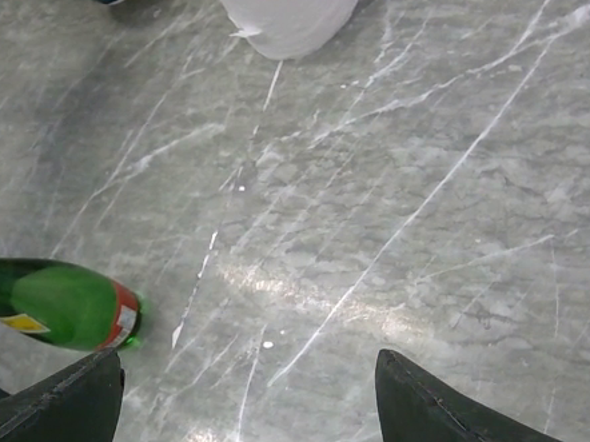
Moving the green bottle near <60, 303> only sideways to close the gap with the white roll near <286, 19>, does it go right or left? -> right
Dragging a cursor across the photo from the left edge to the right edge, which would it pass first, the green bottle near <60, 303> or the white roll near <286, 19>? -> the green bottle
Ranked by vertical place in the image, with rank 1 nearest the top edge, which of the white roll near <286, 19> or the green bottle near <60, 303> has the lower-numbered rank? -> the white roll
